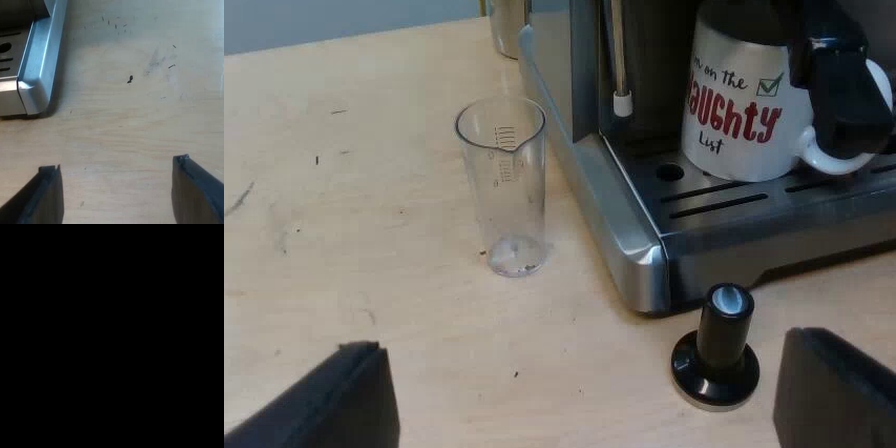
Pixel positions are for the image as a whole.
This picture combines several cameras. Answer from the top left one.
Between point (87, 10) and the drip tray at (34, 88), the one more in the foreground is the drip tray at (34, 88).
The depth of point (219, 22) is 404 mm.
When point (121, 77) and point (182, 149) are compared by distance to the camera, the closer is point (182, 149).
